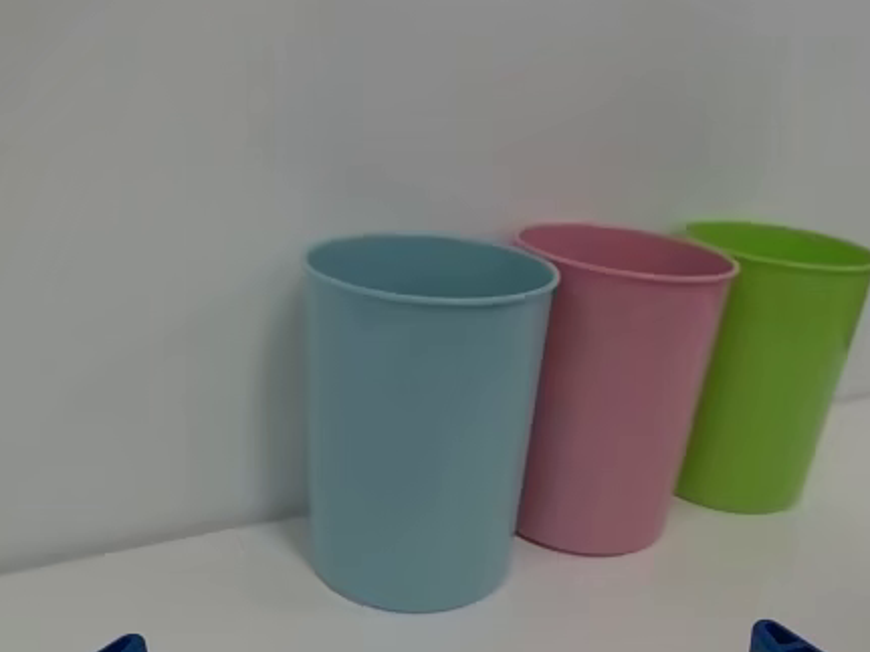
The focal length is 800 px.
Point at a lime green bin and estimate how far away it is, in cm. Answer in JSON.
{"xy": [778, 360], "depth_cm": 62.9}
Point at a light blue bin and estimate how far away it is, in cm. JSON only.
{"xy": [426, 418], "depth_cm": 47.2}
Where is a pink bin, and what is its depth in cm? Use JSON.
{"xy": [612, 386], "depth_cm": 55.1}
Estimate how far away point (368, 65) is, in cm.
52.4
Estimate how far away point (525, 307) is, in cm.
46.1
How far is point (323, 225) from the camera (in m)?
0.555
